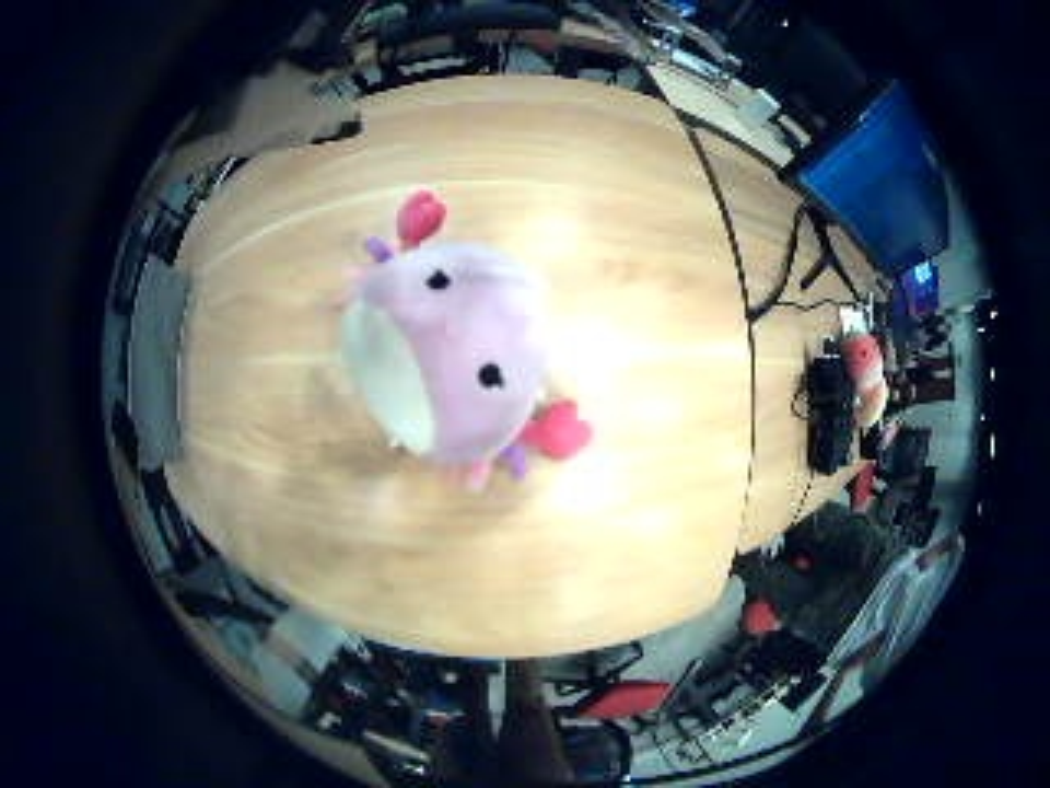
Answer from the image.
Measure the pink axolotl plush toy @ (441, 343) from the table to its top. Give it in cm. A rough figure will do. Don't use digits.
Nine centimetres.
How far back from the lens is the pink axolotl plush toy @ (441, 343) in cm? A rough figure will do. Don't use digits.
Nine centimetres.
